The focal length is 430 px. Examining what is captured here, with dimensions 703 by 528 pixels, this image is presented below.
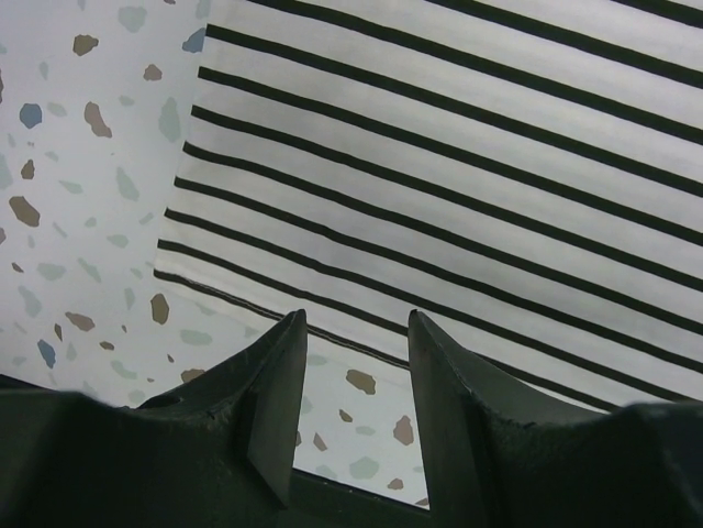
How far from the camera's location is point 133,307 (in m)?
0.262

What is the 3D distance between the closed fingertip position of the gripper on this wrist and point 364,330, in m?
0.088

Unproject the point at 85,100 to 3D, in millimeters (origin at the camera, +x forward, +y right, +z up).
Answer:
(222, -143, 89)

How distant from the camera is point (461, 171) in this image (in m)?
0.198

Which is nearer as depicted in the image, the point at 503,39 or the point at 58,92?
the point at 503,39

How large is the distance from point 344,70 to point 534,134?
0.088 meters

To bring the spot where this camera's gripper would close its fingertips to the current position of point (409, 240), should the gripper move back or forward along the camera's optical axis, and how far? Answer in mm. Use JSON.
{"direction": "forward", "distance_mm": 65}

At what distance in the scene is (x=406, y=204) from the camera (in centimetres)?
20.8

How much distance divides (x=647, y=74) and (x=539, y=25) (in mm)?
47

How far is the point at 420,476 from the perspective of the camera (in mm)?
262

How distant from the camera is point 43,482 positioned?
0.032 meters

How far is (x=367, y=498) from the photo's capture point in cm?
27.6

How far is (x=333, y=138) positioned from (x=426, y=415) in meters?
0.140

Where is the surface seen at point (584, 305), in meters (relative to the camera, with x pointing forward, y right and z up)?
(0.207, 0.109, -0.017)

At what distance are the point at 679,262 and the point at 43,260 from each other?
0.347 m

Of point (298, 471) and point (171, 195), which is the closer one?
point (171, 195)

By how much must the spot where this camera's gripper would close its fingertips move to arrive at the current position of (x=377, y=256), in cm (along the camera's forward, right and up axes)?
(7.1, 1.0, 2.5)

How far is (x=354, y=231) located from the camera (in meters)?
0.217

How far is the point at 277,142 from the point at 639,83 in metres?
0.158

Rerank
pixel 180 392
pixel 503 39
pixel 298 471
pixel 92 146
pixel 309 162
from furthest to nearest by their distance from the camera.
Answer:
pixel 298 471
pixel 92 146
pixel 309 162
pixel 503 39
pixel 180 392

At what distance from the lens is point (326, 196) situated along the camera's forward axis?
214 millimetres

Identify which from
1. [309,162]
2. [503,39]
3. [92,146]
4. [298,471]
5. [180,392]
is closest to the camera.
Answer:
[180,392]

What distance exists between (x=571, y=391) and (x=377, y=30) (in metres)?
0.199

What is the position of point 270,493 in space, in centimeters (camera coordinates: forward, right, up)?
(9.2, -1.9, -4.8)

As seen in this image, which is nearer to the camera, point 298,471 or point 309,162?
point 309,162

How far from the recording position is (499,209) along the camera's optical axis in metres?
0.200

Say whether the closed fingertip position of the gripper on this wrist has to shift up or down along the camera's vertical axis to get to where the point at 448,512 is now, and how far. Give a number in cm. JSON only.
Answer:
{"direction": "down", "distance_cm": 3.0}
